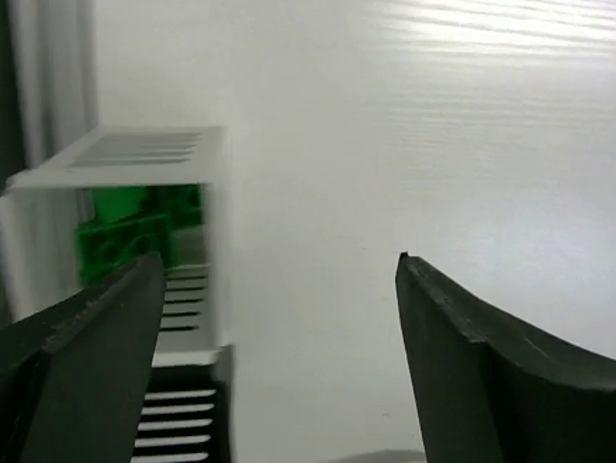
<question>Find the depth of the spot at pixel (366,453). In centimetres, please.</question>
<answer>It's 39 centimetres away.</answer>
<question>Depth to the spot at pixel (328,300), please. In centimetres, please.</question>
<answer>Approximately 35 centimetres.</answer>
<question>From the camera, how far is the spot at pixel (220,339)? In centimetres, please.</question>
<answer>Estimated at 23 centimetres.</answer>
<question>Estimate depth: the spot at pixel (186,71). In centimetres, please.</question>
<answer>Roughly 29 centimetres from the viewpoint.</answer>
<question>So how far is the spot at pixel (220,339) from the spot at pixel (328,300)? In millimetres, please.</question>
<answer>Estimated: 126 millimetres.</answer>
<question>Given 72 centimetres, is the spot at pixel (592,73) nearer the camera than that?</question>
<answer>yep</answer>
